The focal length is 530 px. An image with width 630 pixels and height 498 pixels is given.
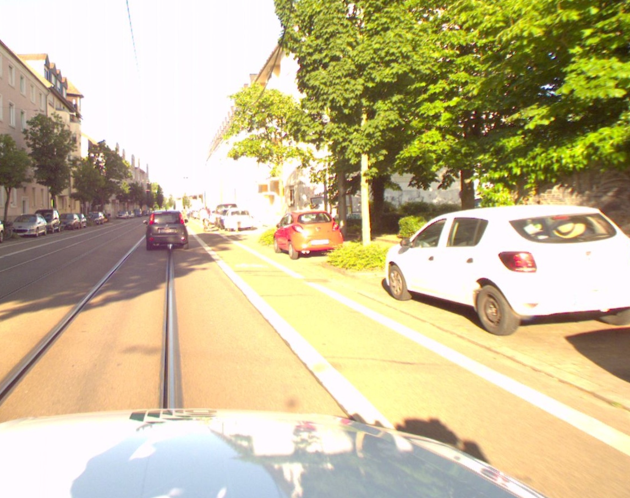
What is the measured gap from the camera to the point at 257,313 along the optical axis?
766 cm

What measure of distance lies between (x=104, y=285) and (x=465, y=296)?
622 centimetres

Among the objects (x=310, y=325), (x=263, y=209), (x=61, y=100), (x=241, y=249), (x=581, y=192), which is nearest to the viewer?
(x=310, y=325)

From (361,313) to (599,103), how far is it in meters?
6.06

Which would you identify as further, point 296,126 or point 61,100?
point 61,100

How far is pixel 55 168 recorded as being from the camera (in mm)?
39264

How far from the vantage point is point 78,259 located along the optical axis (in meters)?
15.1

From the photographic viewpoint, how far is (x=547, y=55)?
36.5ft

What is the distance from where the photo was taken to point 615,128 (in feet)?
34.1

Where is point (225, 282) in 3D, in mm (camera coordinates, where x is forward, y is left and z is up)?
(10690, 1848, -675)

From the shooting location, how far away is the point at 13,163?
26.1m

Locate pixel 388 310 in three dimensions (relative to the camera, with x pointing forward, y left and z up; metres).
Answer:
(8.70, -0.96, -0.89)

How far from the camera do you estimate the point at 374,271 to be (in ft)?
41.6

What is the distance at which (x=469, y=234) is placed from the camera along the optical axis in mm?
7973

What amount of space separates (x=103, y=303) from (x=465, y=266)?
5239mm

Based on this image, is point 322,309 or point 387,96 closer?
point 322,309

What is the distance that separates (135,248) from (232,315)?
43.5 ft

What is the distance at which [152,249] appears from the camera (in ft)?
61.4

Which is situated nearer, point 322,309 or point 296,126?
point 322,309

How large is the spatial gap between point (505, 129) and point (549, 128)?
106 inches

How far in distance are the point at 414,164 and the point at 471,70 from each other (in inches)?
134

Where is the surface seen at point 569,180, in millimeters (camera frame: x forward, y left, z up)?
(11817, -4537, 1349)

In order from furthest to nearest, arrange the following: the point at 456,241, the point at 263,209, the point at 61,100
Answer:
the point at 61,100 → the point at 263,209 → the point at 456,241
